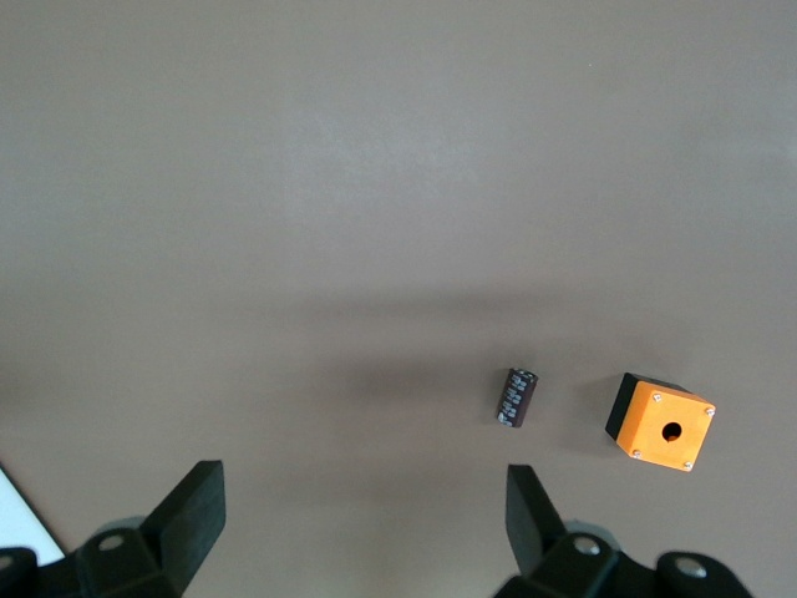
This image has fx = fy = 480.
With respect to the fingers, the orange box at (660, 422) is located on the right.
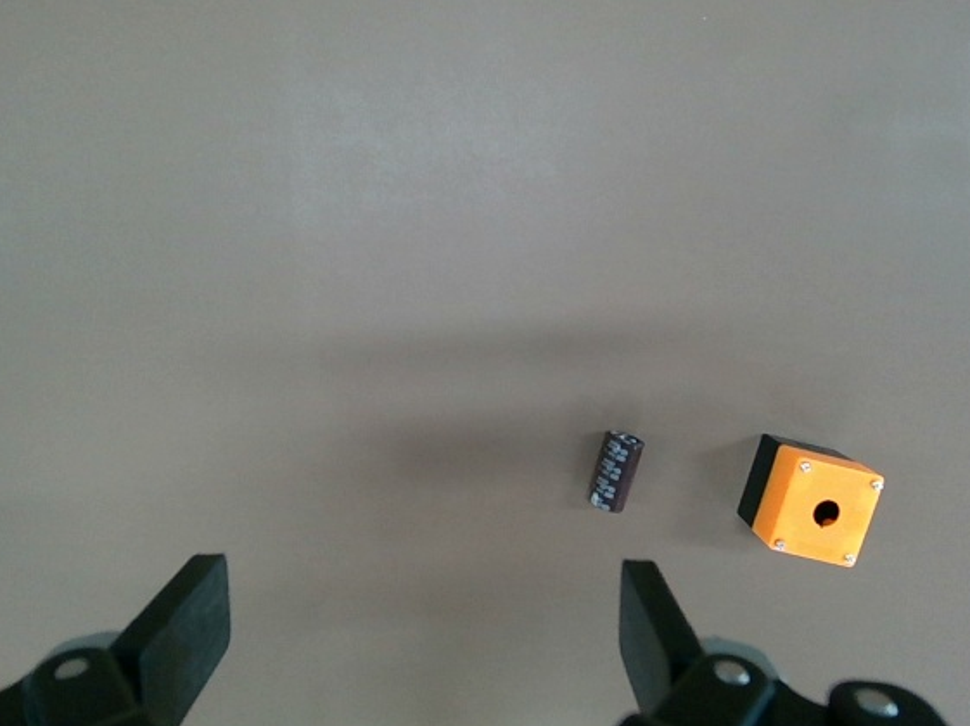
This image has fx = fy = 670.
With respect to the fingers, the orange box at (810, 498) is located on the right.
